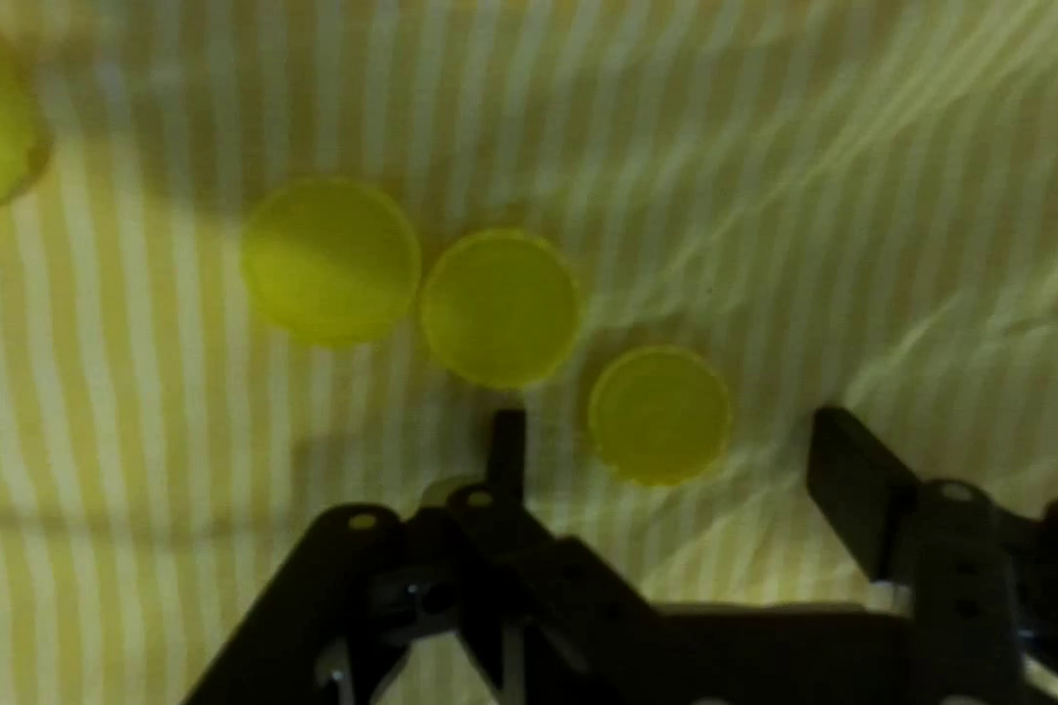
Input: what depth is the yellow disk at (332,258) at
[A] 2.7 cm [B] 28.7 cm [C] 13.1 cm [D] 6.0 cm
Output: C
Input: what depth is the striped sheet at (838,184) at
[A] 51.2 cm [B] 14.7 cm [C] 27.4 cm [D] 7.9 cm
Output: B
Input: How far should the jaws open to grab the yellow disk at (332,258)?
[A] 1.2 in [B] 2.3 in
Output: A
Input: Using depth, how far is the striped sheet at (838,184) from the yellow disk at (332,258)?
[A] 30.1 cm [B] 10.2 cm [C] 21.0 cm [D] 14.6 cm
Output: B
